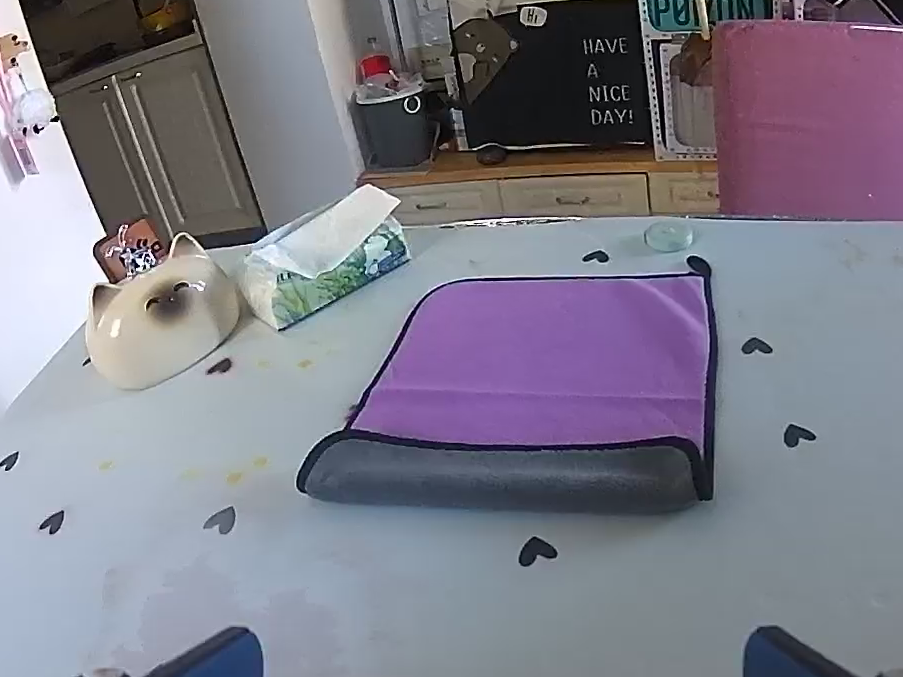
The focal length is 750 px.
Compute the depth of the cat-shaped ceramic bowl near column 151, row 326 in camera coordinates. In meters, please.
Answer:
The cat-shaped ceramic bowl near column 151, row 326 sits about 0.697 meters away.
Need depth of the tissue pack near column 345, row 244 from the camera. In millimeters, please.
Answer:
It's about 761 millimeters away.
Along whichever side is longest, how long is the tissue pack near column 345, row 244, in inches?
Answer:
I'd guess 7.2 inches.
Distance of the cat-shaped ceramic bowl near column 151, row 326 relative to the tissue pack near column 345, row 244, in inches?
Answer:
I get 8.8 inches.
